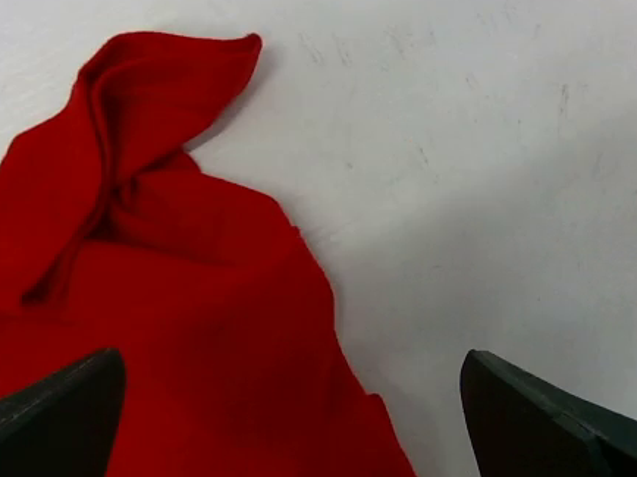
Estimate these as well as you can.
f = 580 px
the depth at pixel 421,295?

21.7 cm

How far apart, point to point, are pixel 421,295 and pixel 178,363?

9.3 cm

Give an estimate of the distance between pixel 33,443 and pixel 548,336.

17.8 cm

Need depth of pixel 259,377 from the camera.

20.2 cm

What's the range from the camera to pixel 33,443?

9.5 cm

